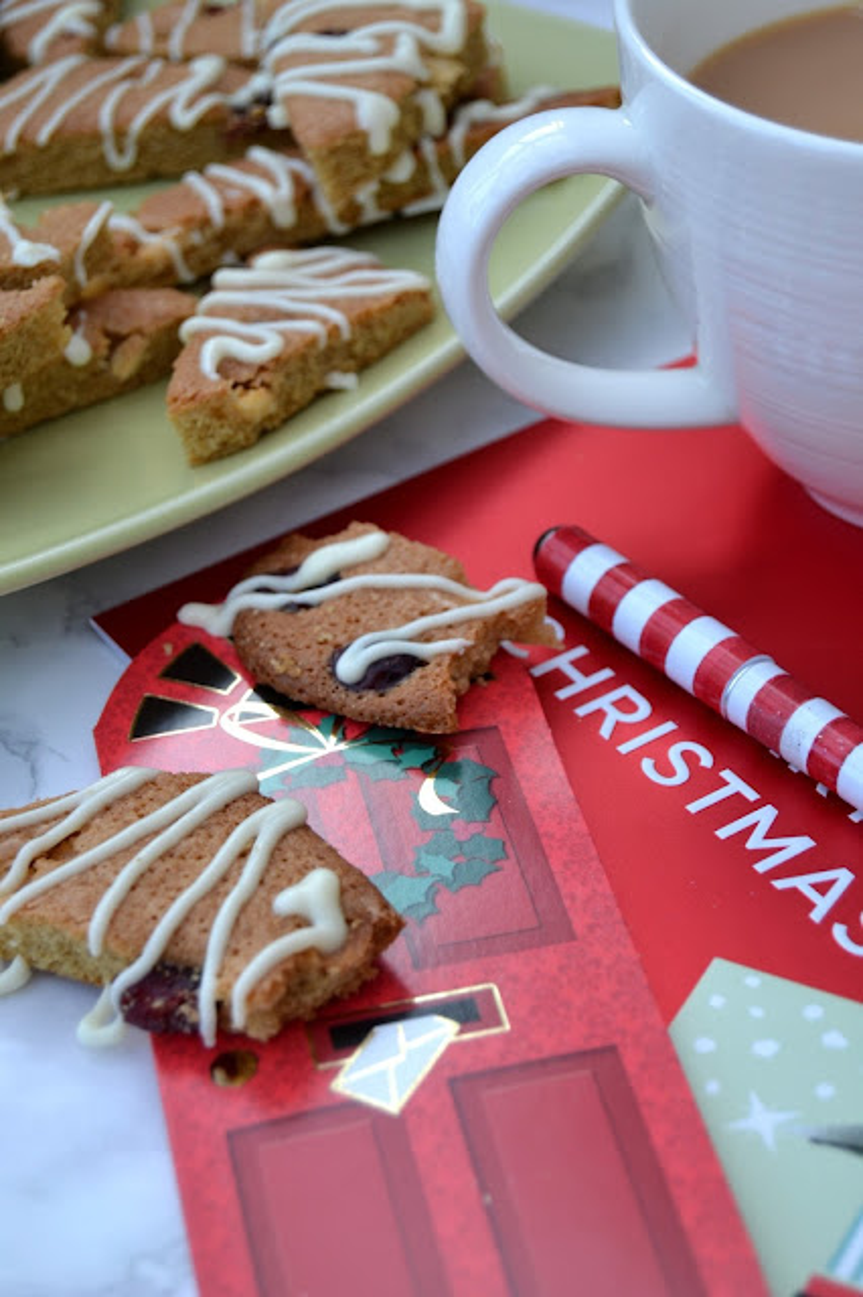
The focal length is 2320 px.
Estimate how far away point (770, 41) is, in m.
0.435
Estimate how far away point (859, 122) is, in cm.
41.2
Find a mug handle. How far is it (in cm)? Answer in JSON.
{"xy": [473, 250], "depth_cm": 40.9}
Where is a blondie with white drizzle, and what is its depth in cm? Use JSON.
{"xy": [373, 625], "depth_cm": 42.7}
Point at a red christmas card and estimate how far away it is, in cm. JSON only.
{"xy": [448, 1034], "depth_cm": 37.4}
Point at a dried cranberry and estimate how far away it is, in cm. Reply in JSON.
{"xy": [381, 671], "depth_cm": 42.0}
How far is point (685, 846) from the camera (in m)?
0.399
